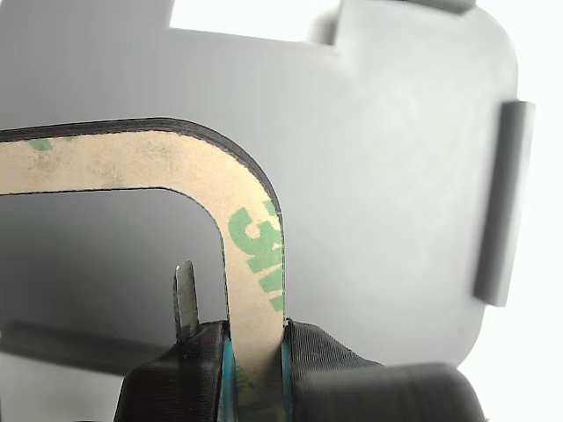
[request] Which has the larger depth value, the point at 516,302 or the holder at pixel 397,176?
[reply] The farther one is the point at 516,302.
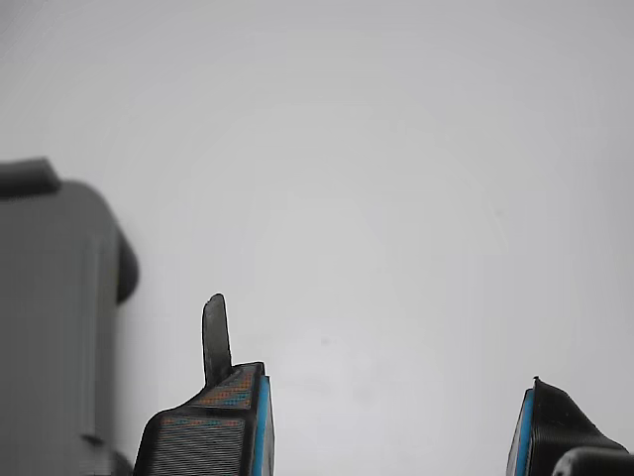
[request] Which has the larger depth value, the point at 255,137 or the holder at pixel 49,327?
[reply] The farther one is the point at 255,137.
